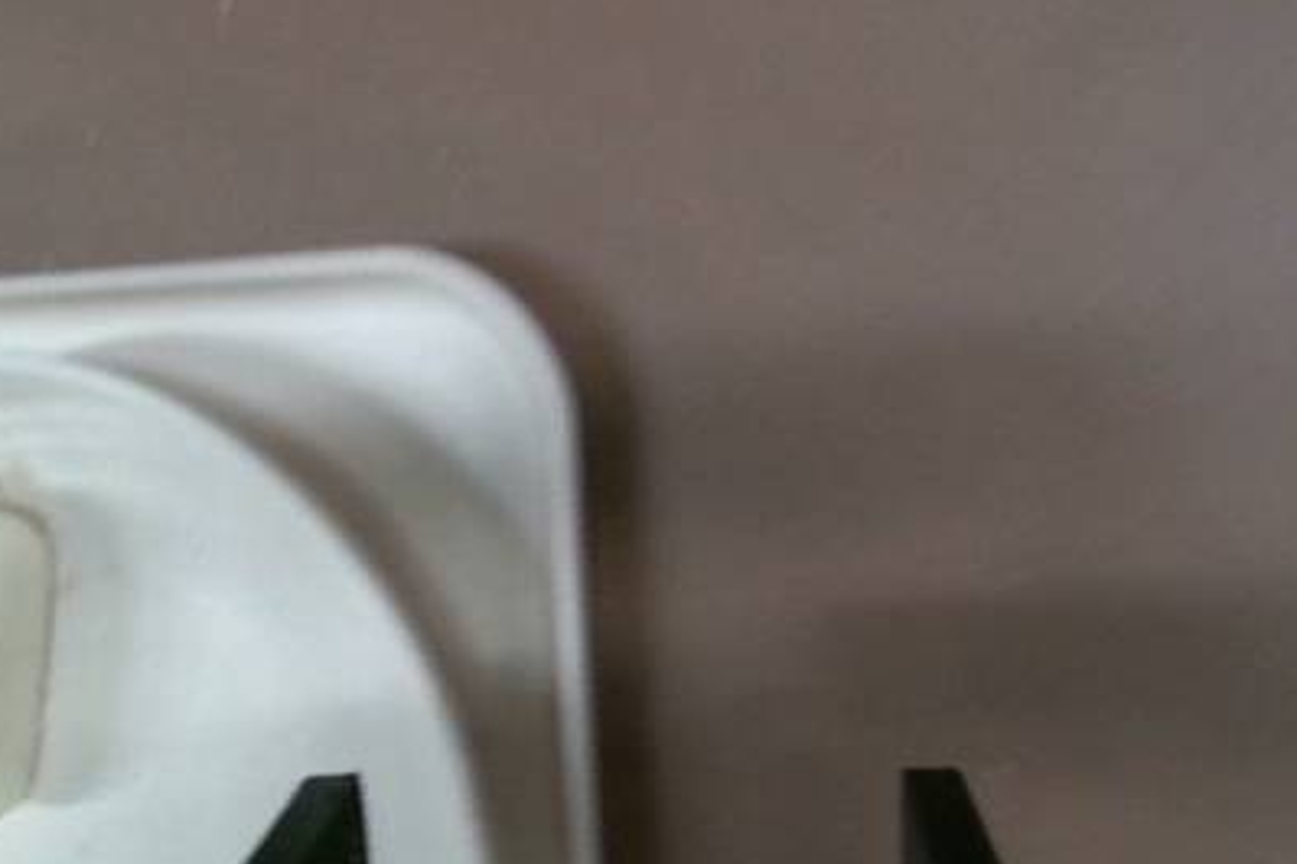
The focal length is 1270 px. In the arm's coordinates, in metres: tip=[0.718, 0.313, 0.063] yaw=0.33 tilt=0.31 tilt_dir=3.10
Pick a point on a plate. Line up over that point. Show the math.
Plate: pixel (233, 656)
Spot straight below the gripper: (746, 700)
Gap right in the picture ~ -0.102 m
Gap up in the picture ~ 0.002 m
Picture right, in the arm's axes = (cos(yaw), sin(yaw)) = (cos(0.33), sin(0.33)) = (0.946, 0.324)
Picture up, in the arm's axes = (-sin(yaw), cos(yaw)) = (-0.324, 0.946)
Move = gap right * picture right + gap up * picture up = -0.102 * (0.946, 0.324) + 0.002 * (-0.324, 0.946) = (-0.097, -0.031) m
Target = tip + move = (0.718, 0.313) + (-0.097, -0.031) = (0.621, 0.282) m
Length of the move = sqrt((-0.097)**2 + (-0.031)**2) = 0.102 m
Lined up before moving (within 0.02 m)? 0.102 >= 0.02, so no
